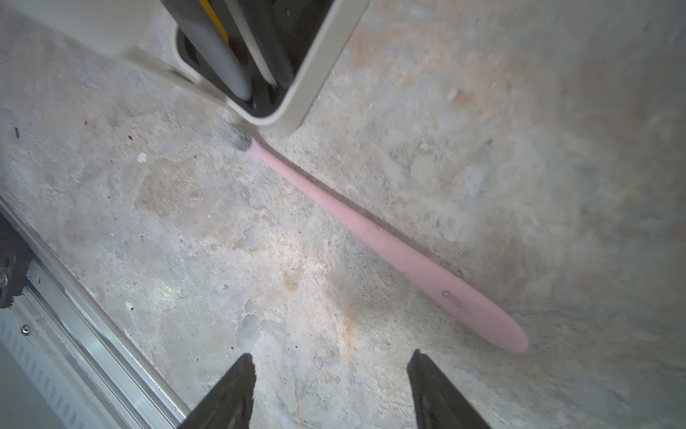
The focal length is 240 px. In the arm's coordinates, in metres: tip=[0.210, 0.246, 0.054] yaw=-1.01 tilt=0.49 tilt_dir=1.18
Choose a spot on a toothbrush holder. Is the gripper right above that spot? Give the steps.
Toothbrush holder: pixel (327, 56)
Where the gripper would land: (357, 317)
Offset right in the image ~ -0.014 m
Offset up in the image ~ 0.127 m
Image right, in the arm's axes = (cos(yaw), sin(yaw)) = (cos(-1.01), sin(-1.01)) = (0.532, -0.847)
Image up, in the arm's axes = (-sin(yaw), cos(yaw)) = (0.847, 0.532)
Move = offset right * image right + offset up * image up = -0.014 * (0.532, -0.847) + 0.127 * (0.847, 0.532) = (0.100, 0.079) m
Target = tip + move = (0.210, 0.246) + (0.100, 0.079) = (0.310, 0.325) m
Distance to move = sqrt(0.100**2 + 0.079**2) = 0.127 m
Lined up (within 0.02 m)? 0.127 >= 0.02, so no
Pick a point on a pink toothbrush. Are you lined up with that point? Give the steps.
Pink toothbrush: pixel (370, 230)
Where the gripper would land: (357, 317)
Offset right in the image ~ 0.008 m
Offset up in the image ~ 0.046 m
Image right, in the arm's axes = (cos(yaw), sin(yaw)) = (cos(-1.01), sin(-1.01)) = (0.532, -0.847)
Image up, in the arm's axes = (-sin(yaw), cos(yaw)) = (0.847, 0.532)
Move = offset right * image right + offset up * image up = 0.008 * (0.532, -0.847) + 0.046 * (0.847, 0.532) = (0.043, 0.018) m
Target = tip + move = (0.210, 0.246) + (0.043, 0.018) = (0.253, 0.264) m
Distance to move = sqrt(0.043**2 + 0.018**2) = 0.047 m
Lined up (within 0.02 m)? 0.047 >= 0.02, so no
